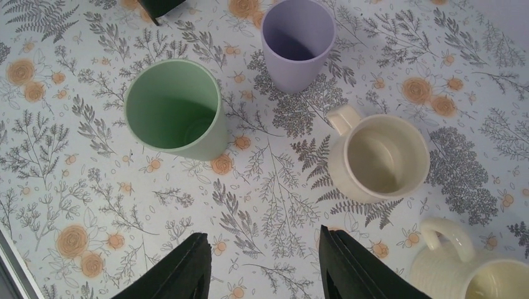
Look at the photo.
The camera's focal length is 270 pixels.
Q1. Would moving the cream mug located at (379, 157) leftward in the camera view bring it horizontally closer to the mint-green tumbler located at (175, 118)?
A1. Yes

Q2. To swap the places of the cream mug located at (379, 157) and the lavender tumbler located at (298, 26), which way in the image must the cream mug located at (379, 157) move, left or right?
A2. Left

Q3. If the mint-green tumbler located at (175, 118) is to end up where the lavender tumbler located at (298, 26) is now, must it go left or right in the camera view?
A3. Right

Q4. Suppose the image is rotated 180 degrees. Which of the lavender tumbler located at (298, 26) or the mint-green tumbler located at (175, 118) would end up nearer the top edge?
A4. The mint-green tumbler

